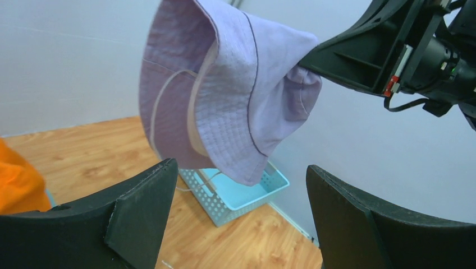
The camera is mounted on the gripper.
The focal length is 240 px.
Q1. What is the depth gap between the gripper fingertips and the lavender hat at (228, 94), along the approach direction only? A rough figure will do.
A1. roughly 7 cm

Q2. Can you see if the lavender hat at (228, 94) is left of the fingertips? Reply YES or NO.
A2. YES

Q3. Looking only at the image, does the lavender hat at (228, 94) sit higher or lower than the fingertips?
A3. higher

